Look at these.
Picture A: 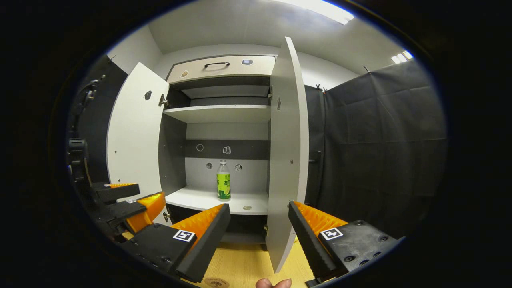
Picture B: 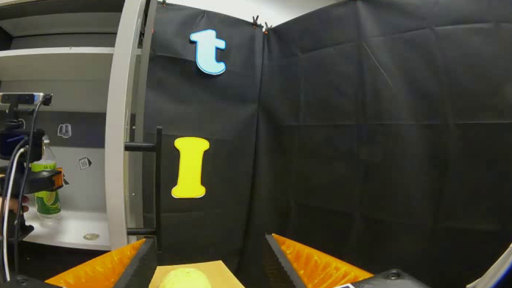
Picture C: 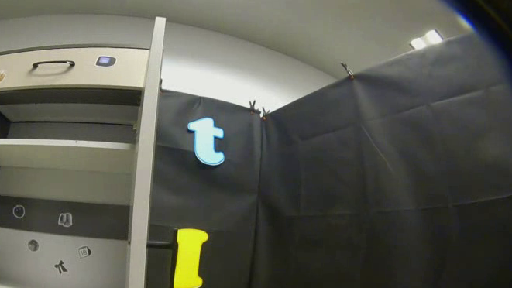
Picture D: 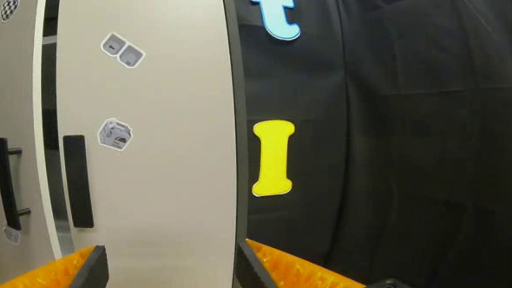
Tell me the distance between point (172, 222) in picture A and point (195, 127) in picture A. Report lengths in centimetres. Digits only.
63.5
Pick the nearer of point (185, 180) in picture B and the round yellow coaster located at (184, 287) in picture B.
round yellow coaster located at (184, 287) in picture B
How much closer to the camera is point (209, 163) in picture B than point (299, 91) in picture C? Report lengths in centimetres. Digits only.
238.4
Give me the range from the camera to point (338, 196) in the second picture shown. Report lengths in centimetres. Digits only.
85.8
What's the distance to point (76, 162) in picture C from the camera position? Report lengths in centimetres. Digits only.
54.2
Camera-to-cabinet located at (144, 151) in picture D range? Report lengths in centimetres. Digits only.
34.5
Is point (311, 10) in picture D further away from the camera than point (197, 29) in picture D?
yep
